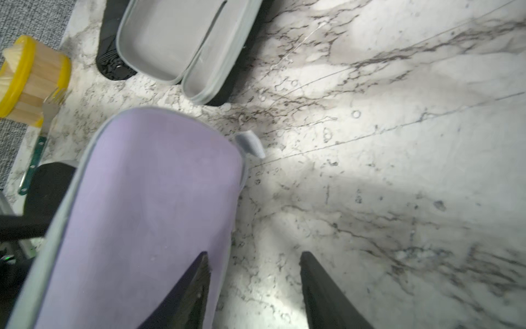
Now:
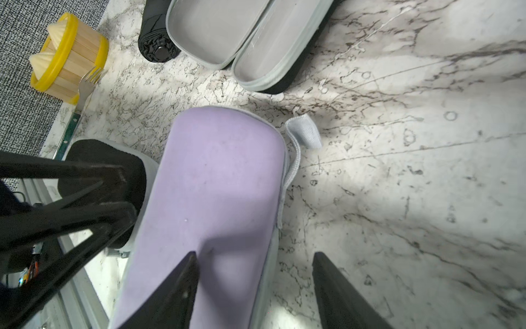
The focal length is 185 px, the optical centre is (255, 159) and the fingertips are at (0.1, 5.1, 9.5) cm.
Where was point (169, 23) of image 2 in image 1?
[121, 45]
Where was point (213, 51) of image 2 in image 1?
[167, 68]
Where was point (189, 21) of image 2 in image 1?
[141, 41]
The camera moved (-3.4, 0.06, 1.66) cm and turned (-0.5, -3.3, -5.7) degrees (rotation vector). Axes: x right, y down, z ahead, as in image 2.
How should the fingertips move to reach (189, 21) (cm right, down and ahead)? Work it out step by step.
In image 1: (141, 41)
Lens distortion: small
Without the rotation = (141, 41) rotated by (0.5, 3.3, 5.7) degrees = (166, 32)
Disparity in x = 166 − 189 = -23 px
Pixels from centre = 166 − 255 = -89 px
Depth = (focal length × move right − pixels from centre × move ahead) / disparity = (185 × (-3.4) − (-89) × 1.66) / (-23) = (-629 − (-147.74)) / (-23) = -481.26 / (-23) = 20.9 cm
Right of the camera ≈ -7.5 cm
Down from the camera ≈ -14.6 cm
From the fingertips = (right, down, depth) − fingertips = (-7.5, -14.6, 20.9) − (0.1, 5.1, 9.5) = (-7.6, -19.7, 11.4) cm
If I closed now, would that point be between the fingertips? no
